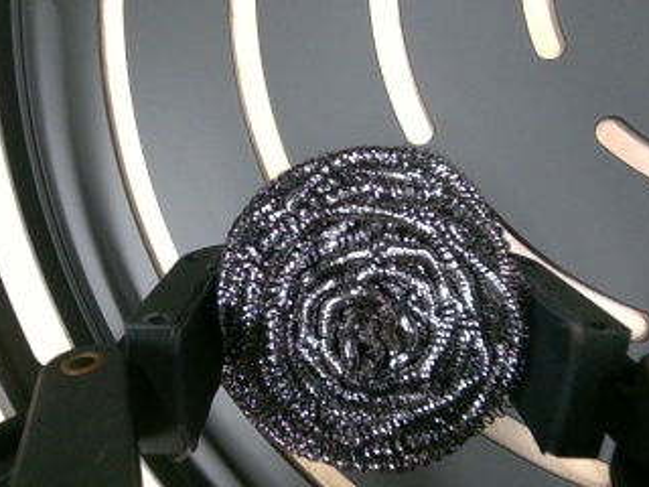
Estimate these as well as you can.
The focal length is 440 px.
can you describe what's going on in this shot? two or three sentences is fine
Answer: a round, shiny coil of metal scouring wire sits in the middle of the view, between two black gripper fingers. behind it is a dark grey surface with long curved slots that look pale and bright. a dark curved rim runs down the left side.
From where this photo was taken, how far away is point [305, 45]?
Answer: 125 millimeters.
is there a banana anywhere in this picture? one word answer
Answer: no
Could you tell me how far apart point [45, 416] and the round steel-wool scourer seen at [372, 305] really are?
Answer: 45 millimeters.
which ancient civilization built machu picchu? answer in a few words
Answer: the inca
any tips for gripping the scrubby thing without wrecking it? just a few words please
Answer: squeeze gently, it's springy
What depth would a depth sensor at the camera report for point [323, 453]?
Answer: 69 millimeters.
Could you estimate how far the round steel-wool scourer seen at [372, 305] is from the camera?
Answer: 64 millimeters.
